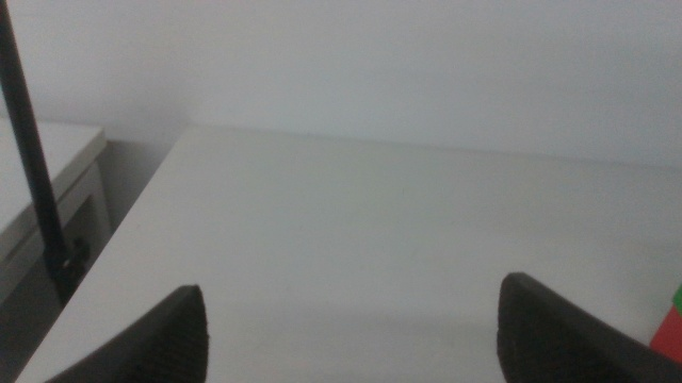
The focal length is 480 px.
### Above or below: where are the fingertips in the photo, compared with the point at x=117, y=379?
above

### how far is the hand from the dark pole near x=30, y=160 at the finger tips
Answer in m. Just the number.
0.407

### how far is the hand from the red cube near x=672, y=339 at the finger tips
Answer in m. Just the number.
0.333

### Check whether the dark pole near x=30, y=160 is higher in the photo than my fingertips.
yes

